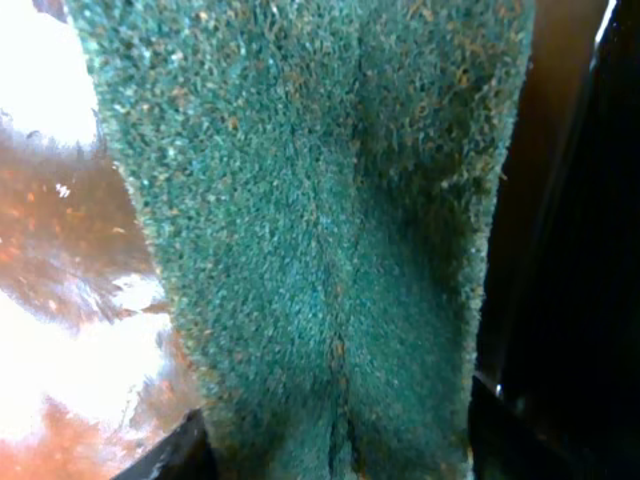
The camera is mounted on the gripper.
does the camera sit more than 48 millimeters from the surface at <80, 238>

yes

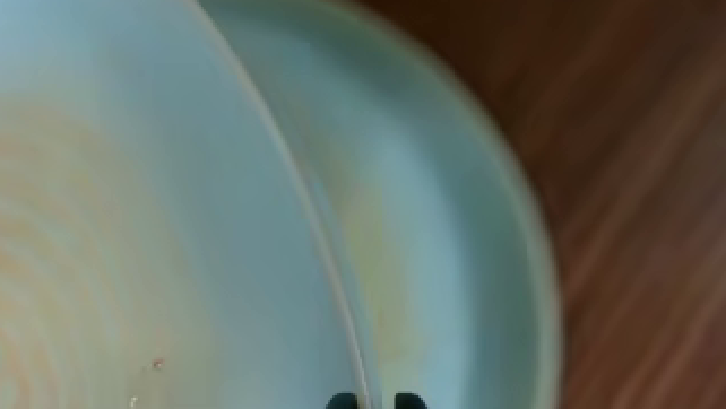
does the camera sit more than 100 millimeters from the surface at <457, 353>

yes

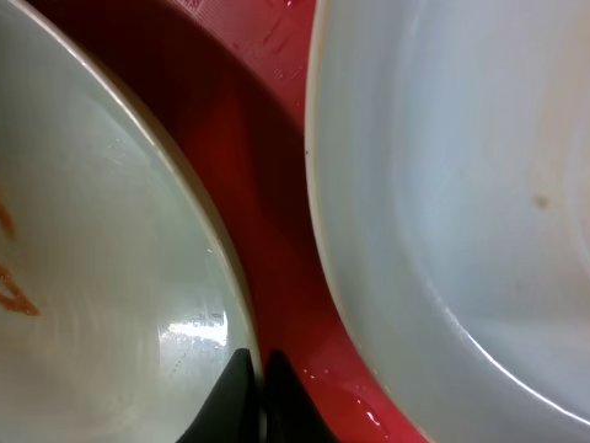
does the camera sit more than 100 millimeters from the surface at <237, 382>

no

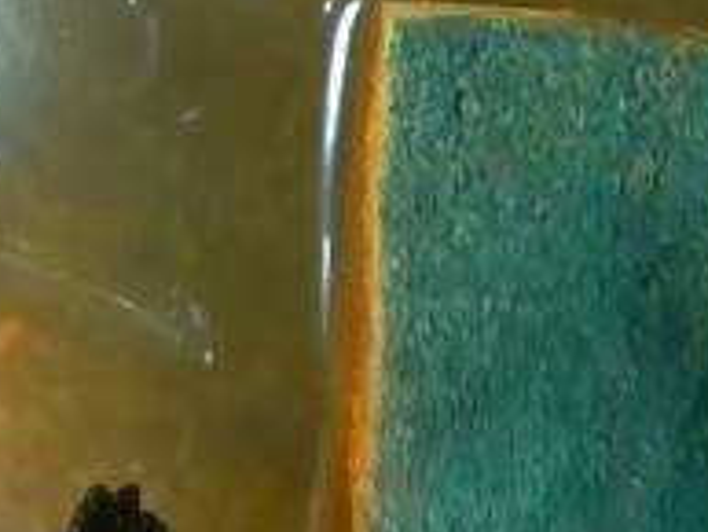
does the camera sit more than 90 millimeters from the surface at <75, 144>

yes

